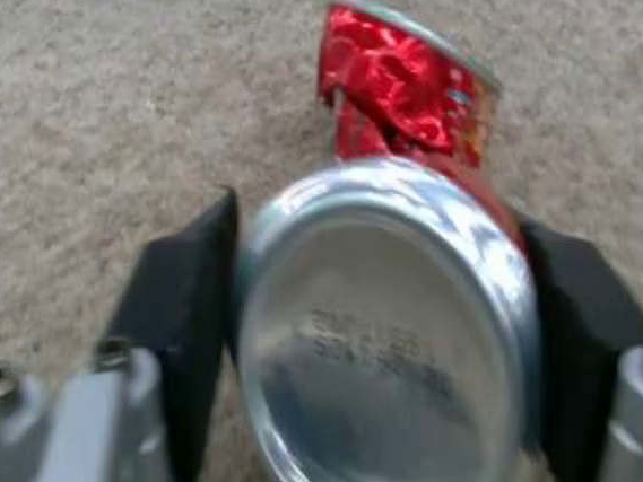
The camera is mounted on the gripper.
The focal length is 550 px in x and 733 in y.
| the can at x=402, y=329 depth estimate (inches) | 3.6 |
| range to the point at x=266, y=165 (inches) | 7.2 |
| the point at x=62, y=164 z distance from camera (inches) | 7.3 |
